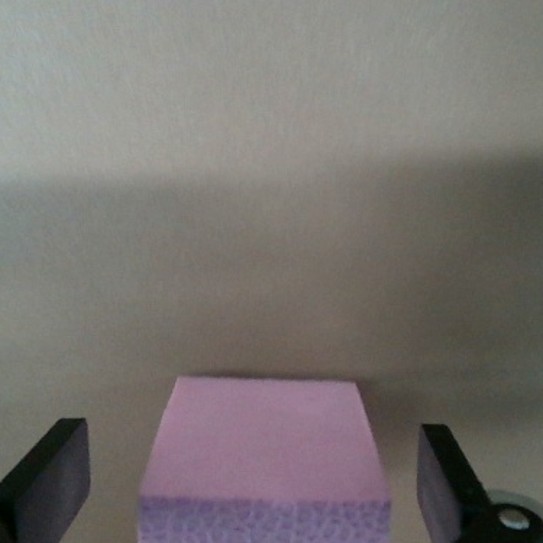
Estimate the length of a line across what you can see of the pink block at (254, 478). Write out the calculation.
Actual size ≈ 5.6 cm
Endpoints: (144, 478), (384, 478)
Size in pixels = 384 - 144 = 240 px
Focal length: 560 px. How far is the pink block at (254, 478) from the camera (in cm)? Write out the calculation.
Depth = focal length × actual size / size in pixels = 560 × 5.6 / 240 = 13.1 cm
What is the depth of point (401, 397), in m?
0.183
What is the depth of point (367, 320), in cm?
17.7
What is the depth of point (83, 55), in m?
0.161
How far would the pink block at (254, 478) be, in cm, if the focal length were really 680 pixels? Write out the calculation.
Depth = focal length × actual size / size in pixels = 680 × 5.6 / 240 = 15.9 cm
